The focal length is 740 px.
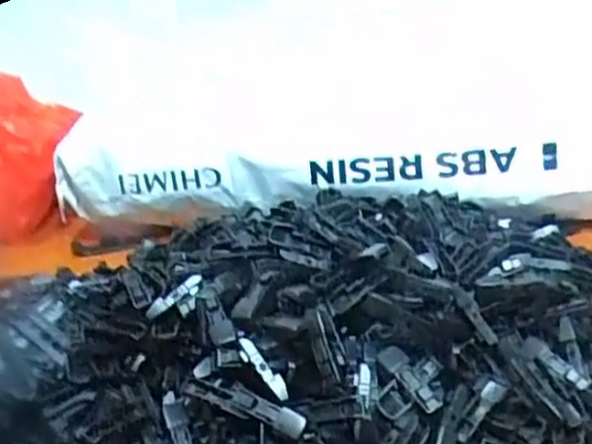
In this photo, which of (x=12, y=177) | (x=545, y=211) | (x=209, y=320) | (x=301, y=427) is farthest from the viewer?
(x=12, y=177)

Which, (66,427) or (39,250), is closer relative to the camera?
(66,427)

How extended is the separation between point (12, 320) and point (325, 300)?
22.9 centimetres

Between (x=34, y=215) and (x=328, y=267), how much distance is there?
471 millimetres

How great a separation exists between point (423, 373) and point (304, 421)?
0.273 ft

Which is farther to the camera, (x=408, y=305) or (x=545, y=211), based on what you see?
(x=545, y=211)

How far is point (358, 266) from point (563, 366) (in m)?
0.16

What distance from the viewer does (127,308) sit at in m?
0.55

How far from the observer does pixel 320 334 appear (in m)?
0.49

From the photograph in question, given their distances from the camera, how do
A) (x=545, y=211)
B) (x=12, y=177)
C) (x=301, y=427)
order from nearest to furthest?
(x=301, y=427), (x=545, y=211), (x=12, y=177)

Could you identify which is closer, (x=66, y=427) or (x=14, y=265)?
(x=66, y=427)

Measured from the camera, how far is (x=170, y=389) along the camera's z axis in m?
0.51

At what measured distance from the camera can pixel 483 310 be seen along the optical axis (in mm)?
521

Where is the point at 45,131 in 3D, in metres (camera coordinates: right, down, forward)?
(-0.296, -0.107, 0.874)

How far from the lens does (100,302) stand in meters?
0.56

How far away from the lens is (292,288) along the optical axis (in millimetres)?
508

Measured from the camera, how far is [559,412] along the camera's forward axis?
0.47m

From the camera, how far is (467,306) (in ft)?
1.70

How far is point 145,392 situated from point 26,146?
437mm

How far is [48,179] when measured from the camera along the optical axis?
2.835 ft

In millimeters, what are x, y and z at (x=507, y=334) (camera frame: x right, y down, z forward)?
(153, 81, 529)

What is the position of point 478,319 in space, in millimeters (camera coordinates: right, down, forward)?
(128, 68, 513)

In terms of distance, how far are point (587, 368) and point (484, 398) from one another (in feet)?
0.30
